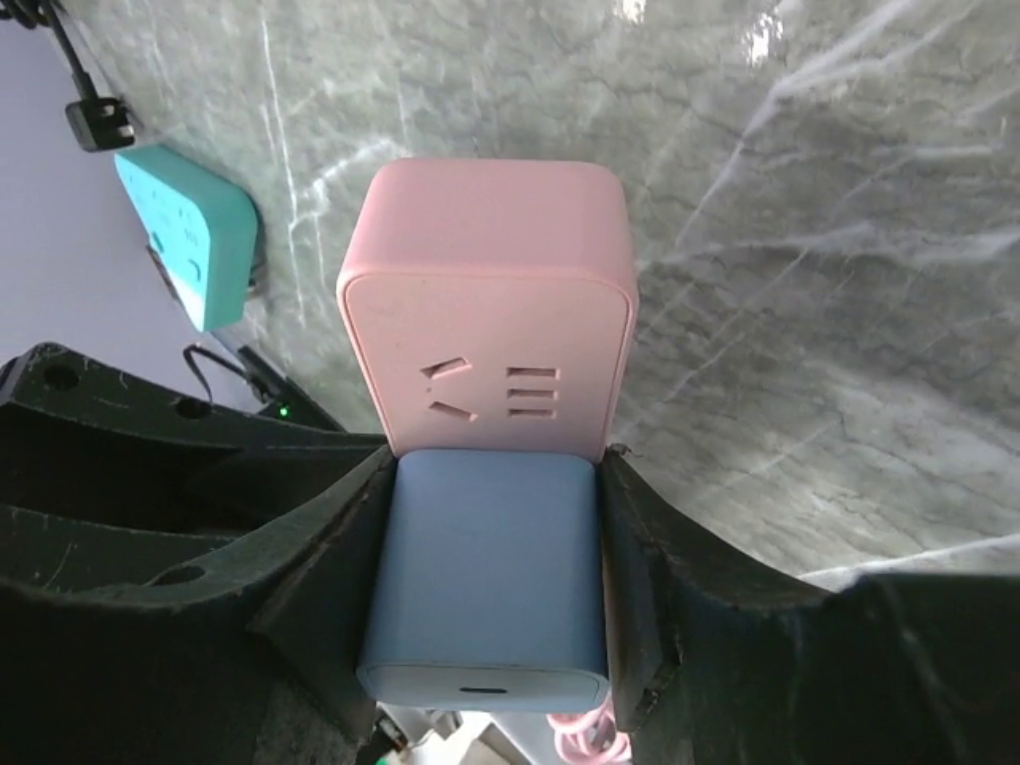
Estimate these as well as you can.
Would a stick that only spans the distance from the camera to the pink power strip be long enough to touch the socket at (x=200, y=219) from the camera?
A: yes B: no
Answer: B
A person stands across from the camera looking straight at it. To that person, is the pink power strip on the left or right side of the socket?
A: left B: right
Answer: A
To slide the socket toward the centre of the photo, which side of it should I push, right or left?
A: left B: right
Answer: A
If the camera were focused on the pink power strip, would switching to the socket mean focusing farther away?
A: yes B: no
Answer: A
